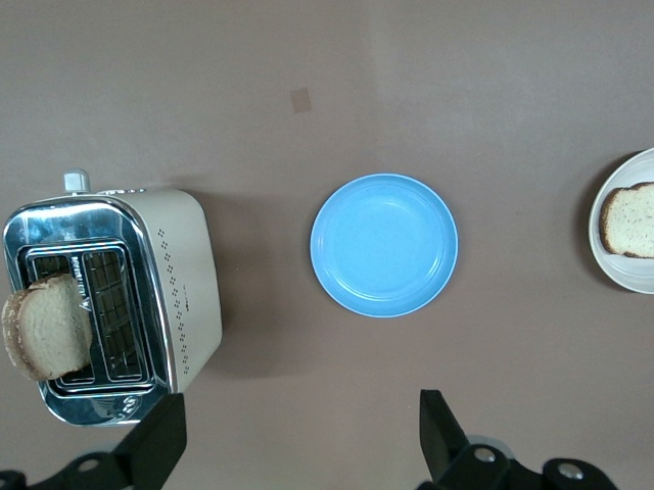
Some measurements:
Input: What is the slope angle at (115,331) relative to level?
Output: ~56°
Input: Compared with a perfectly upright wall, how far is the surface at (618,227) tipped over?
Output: ~90°
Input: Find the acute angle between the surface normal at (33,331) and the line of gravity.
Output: ~74°
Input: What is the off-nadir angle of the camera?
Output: ~10°
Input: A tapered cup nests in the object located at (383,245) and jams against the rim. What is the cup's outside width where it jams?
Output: ~18.4 cm
